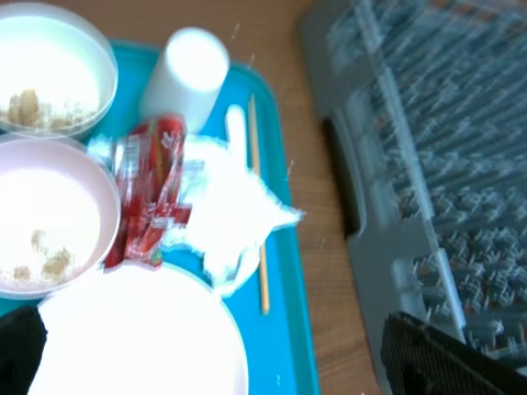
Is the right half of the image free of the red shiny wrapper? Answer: yes
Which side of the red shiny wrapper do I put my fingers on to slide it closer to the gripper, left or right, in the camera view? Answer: left
